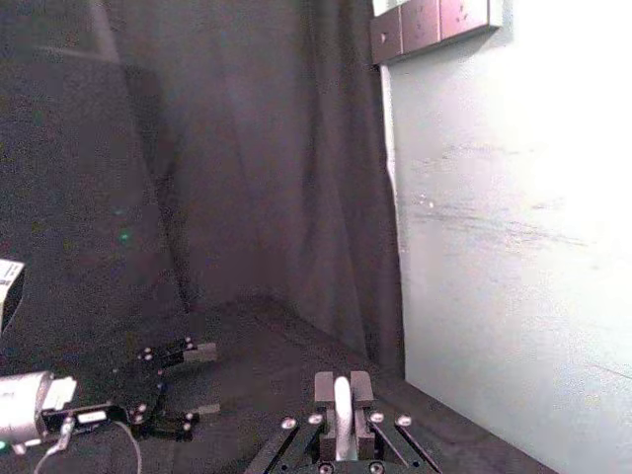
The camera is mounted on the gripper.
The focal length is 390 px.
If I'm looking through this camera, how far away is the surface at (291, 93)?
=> 0.818 m from the camera.
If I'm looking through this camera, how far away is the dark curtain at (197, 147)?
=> 0.786 m from the camera.
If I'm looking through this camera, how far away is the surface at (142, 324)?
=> 0.814 m from the camera.
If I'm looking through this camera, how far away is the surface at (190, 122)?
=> 0.769 m from the camera.
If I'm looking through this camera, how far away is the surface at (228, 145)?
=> 0.807 m from the camera.
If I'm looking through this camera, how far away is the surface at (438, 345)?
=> 0.877 m from the camera.
